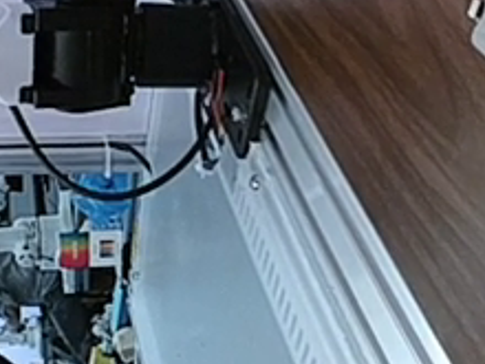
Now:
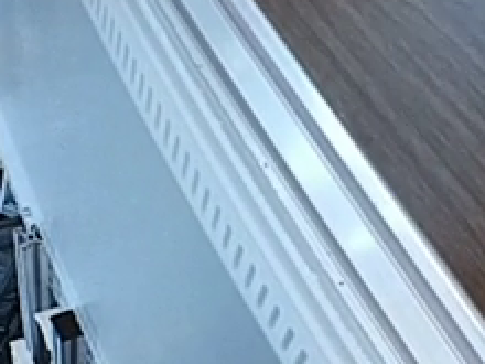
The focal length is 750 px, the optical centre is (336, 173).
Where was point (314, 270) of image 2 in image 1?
out of view
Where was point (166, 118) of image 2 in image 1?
[300, 328]
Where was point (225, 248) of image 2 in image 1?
out of view
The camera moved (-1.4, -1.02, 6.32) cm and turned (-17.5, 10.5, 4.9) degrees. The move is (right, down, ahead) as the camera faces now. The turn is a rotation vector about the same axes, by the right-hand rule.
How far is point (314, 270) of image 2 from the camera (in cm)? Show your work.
Same point in image 1: out of view, so can't triangulate
Depth by eye ≈ 28.0 cm
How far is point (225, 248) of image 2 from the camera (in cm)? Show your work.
Same point in image 1: out of view, so can't triangulate
Depth by eye ≈ 34.1 cm
